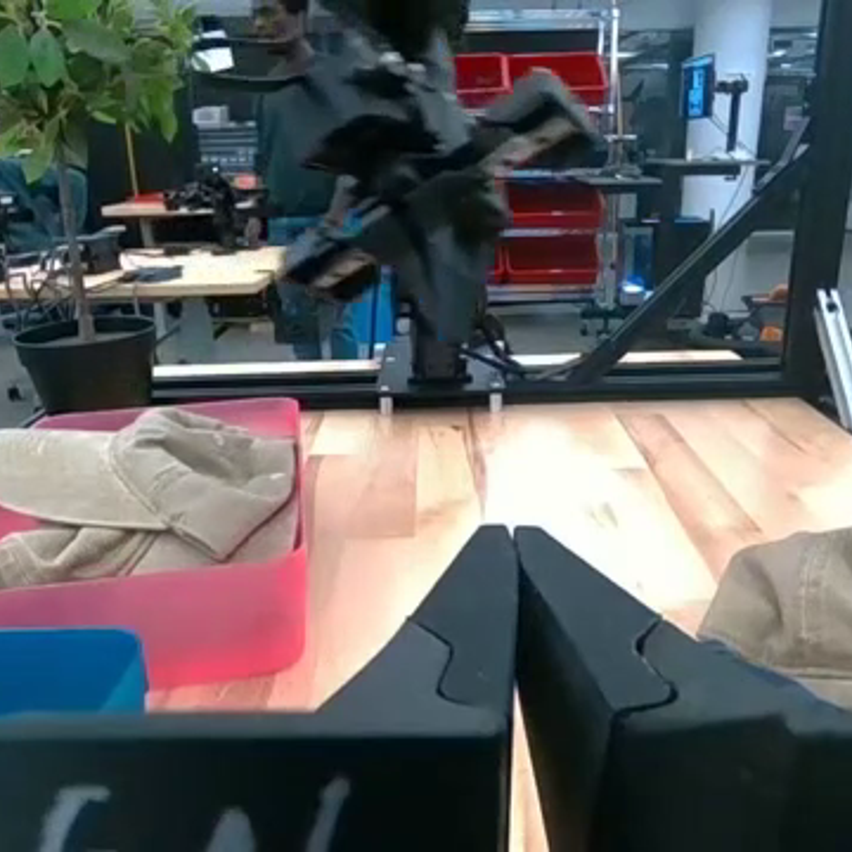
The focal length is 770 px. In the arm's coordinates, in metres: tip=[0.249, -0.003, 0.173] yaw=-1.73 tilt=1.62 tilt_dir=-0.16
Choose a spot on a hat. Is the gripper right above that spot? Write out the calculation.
Hat: pixel (145, 474)
Spot straight below the gripper: below the picture
Gap right in the picture: about -0.172 m
Gap up in the picture: about 0.285 m
Picture right, in the arm's axes = (cos(yaw), sin(yaw)) = (cos(-1.73), sin(-1.73)) = (-0.159, -0.987)
Picture up, in the arm's axes = (-sin(yaw), cos(yaw)) = (0.987, -0.159)
Move = gap right * picture right + gap up * picture up = -0.172 * (-0.159, -0.987) + 0.285 * (0.987, -0.159) = (0.309, 0.124) m
Goal = tip + move = (0.249, -0.003) + (0.309, 0.124) = (0.558, 0.121) m
Length of the move = sqrt(0.309^2 + 0.124^2) = 0.333 m
Lined up (within 0.02 m)? 0.333 >= 0.02, so no
